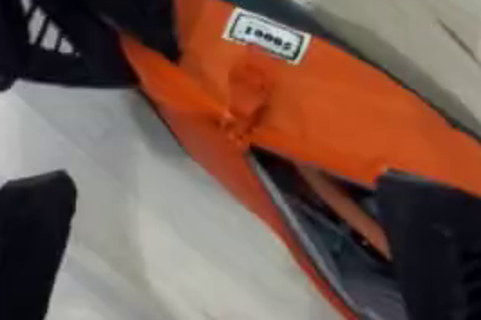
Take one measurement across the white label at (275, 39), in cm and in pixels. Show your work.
Real size ≈ 3.5 cm
Edges: (230, 22), (304, 50)
Size in pixels = √((304 - 230)² + (50 - 22)²) = 79 px
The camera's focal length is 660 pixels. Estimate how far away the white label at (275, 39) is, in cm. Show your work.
Depth = focal length · real size / size in pixels = 660 · 3.5 / 79 = 29.2 cm
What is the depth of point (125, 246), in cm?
38.6
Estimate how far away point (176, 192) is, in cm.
37.1
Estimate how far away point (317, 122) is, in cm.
26.3
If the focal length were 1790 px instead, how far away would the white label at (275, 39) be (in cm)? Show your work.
Depth = focal length · real size / size in pixels = 1790 · 3.5 / 79 = 79.3 cm
